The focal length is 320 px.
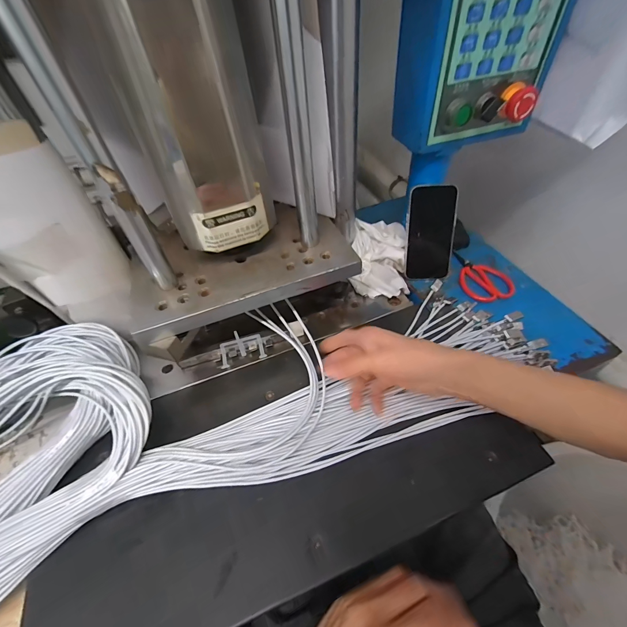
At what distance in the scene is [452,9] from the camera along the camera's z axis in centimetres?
33.4

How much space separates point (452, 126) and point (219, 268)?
347 millimetres

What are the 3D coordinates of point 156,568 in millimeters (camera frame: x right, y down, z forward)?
(-155, 252, 316)

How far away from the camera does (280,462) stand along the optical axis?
0.361 meters

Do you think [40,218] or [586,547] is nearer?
[40,218]

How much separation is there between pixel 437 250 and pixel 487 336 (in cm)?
17.7

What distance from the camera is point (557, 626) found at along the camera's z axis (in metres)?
0.697

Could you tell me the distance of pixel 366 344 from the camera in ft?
1.173

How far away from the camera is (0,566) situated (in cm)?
31.0

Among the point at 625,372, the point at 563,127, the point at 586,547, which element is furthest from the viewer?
the point at 586,547

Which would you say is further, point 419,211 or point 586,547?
point 586,547

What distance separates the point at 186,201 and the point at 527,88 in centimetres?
45.8

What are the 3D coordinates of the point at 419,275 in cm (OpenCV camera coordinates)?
(19.3, -6.8, 58.0)

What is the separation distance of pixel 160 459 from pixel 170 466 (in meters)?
0.017

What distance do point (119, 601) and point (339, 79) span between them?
58.5cm

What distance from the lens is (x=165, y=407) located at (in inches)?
17.96

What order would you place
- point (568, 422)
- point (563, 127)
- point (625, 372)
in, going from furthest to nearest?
point (625, 372) > point (563, 127) > point (568, 422)

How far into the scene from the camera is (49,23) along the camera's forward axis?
0.290 meters

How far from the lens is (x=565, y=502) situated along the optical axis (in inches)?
30.94

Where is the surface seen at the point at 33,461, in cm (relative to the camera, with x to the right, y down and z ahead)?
(-30.8, 16.3, 35.1)

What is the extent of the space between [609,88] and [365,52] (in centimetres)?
103.9

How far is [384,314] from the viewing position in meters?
0.511

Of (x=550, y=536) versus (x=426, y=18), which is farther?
(x=550, y=536)
